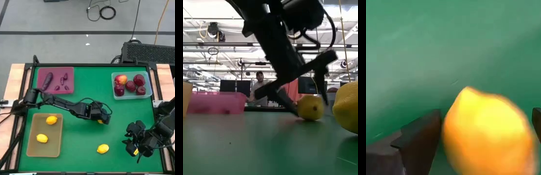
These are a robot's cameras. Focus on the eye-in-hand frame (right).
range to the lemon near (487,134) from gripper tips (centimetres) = 2.0
